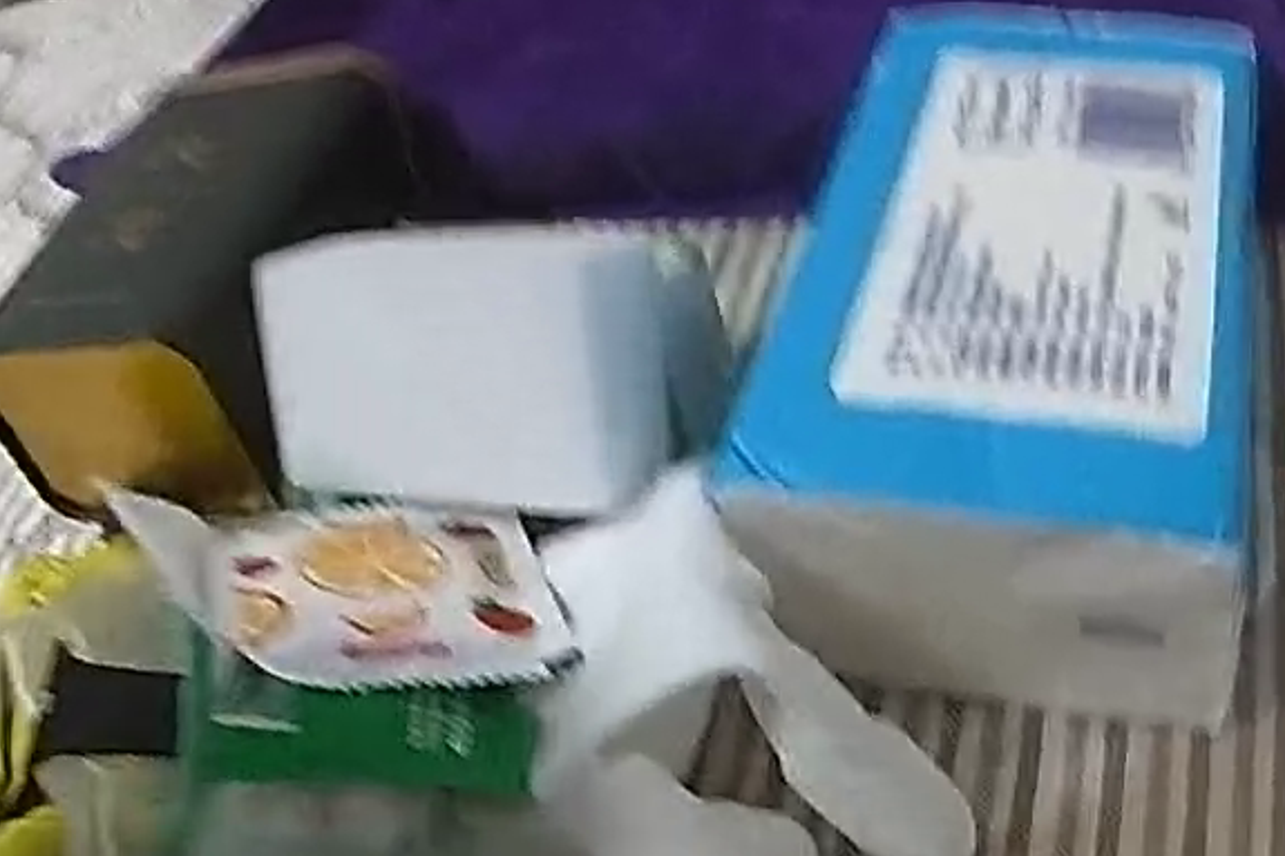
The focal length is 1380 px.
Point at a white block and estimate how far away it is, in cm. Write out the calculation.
Pixel: (463, 394)
Endpoints: (491, 224), (491, 515)
Size in pixels = 515 - 224 = 291 px
Actual size ≈ 5.7 cm
Distance from the camera = focal length * actual size / size in pixels = 1380 * 5.7 / 291 = 27.0 cm
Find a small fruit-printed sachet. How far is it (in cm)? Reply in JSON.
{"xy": [374, 595], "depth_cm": 24.2}
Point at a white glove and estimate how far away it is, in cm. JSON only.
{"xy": [879, 792], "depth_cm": 22.6}
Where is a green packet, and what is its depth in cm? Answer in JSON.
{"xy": [374, 740], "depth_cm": 22.1}
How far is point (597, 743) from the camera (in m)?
0.216
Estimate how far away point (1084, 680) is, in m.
0.244
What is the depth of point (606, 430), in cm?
25.4
